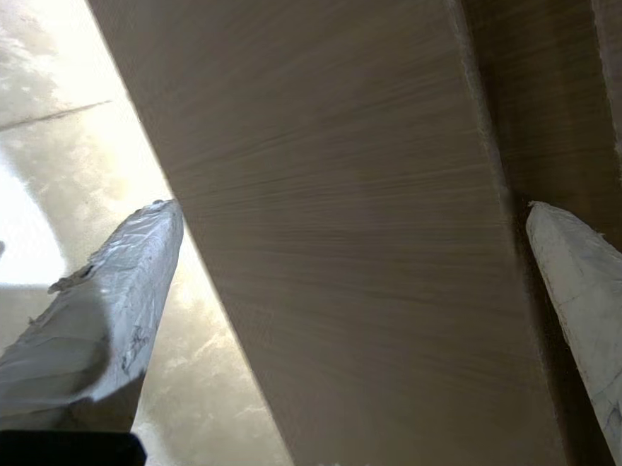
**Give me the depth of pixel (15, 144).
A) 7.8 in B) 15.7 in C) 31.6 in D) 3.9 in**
B) 15.7 in

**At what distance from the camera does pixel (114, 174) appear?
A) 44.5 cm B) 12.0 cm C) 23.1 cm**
A) 44.5 cm

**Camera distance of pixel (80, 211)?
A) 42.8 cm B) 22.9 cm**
A) 42.8 cm

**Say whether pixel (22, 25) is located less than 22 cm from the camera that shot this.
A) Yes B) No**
B) No

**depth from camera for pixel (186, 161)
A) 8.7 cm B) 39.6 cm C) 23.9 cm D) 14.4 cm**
C) 23.9 cm

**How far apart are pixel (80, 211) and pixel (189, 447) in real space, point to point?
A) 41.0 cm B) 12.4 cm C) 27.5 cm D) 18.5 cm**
C) 27.5 cm

